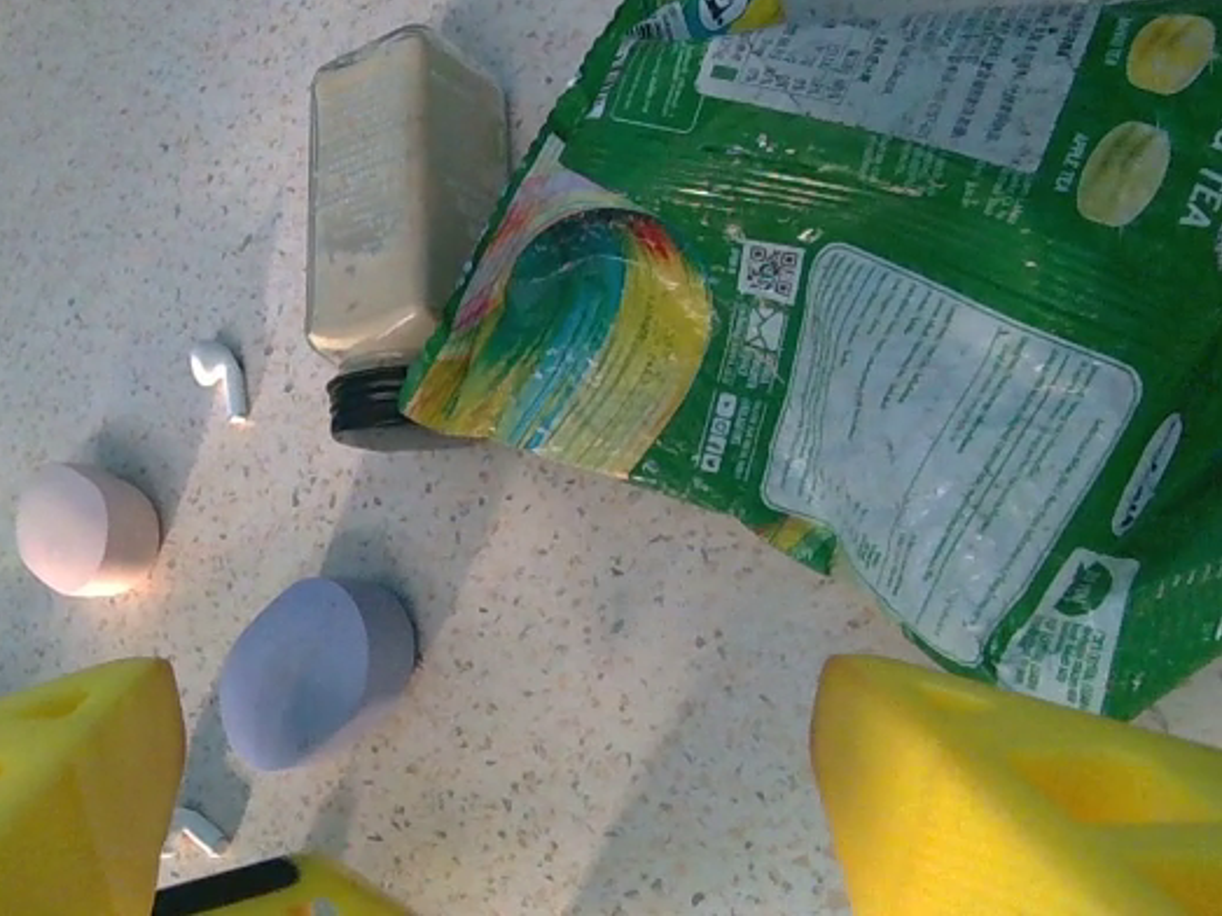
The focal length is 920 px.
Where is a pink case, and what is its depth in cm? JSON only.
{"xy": [89, 531], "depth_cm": 30.5}
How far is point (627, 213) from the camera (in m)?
0.188
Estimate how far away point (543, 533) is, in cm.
23.5
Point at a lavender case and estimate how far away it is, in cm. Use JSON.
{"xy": [311, 671], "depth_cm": 23.5}
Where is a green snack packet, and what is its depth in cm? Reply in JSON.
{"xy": [853, 332], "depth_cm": 16.8}
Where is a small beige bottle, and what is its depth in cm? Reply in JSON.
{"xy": [398, 216], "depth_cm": 22.5}
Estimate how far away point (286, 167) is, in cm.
32.1
